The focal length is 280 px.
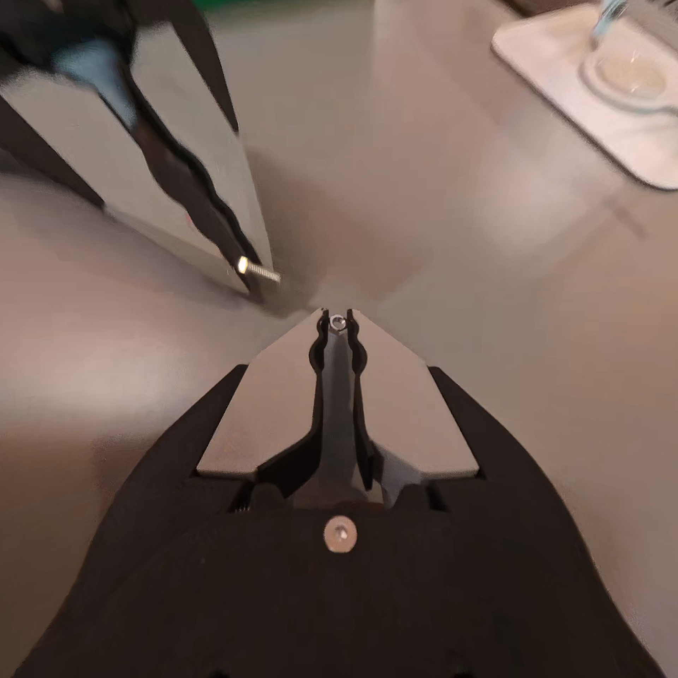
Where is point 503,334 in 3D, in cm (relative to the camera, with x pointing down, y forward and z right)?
(-0.3, 17.5, 10.1)

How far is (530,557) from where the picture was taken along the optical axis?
0.165 ft

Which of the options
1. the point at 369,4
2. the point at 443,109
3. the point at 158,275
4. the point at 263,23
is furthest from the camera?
the point at 369,4

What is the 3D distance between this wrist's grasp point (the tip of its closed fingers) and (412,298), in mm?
55

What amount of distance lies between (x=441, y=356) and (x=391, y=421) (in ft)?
0.34

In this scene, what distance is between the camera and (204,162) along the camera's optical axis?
122 millimetres

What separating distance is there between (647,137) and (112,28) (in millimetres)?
377

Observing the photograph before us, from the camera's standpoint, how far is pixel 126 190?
11.2cm

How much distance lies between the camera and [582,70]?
26.5 centimetres

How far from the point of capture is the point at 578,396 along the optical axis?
16.5 centimetres

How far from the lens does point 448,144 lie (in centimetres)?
22.9

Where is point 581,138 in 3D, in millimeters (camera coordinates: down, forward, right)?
(-170, 242, 206)

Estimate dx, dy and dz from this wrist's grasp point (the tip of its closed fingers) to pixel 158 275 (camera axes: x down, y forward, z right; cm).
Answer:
(-2.4, 2.0, -10.9)

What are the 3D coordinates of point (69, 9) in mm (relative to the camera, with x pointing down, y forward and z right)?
(-111, 96, -91)

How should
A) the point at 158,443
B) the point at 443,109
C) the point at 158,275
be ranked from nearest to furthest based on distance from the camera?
the point at 158,443 < the point at 158,275 < the point at 443,109

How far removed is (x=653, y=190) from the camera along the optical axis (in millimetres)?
226

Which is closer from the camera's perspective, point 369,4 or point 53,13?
point 53,13

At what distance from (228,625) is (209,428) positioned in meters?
0.04

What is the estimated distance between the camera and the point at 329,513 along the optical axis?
53 mm

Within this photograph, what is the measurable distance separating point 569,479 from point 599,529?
2.4 cm

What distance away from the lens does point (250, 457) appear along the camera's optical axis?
66 mm

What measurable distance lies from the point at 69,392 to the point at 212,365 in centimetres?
7.1

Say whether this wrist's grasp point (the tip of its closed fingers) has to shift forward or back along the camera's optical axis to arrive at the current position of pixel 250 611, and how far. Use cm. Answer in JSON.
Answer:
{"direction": "back", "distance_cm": 11.1}

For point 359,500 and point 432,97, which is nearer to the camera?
point 359,500

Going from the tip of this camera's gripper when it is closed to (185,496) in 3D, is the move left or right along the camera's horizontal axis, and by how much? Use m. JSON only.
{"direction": "left", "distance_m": 0.031}

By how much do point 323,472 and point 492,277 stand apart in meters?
0.16

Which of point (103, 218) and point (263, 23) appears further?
point (263, 23)
